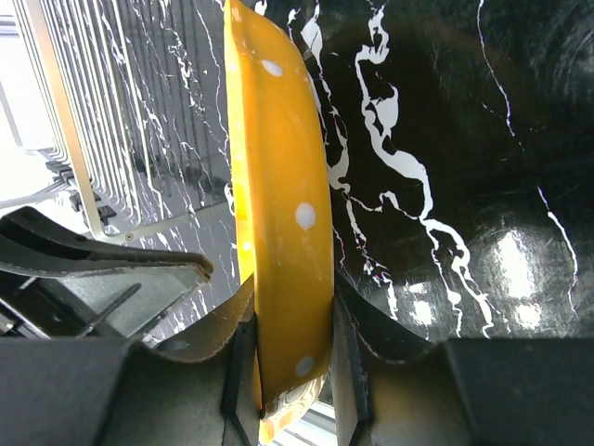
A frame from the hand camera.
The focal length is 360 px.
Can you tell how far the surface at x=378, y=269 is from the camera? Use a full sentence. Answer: From the lens, the surface at x=378, y=269 is about 0.215 metres away.
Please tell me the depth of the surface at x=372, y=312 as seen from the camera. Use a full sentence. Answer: The surface at x=372, y=312 sits 0.094 metres from the camera.
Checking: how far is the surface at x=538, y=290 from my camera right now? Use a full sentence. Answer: In this image, the depth of the surface at x=538, y=290 is roughly 0.151 metres.
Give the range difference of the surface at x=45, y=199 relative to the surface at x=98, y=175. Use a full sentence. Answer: With the surface at x=98, y=175 set to zero depth, the surface at x=45, y=199 sits at 0.109 metres.
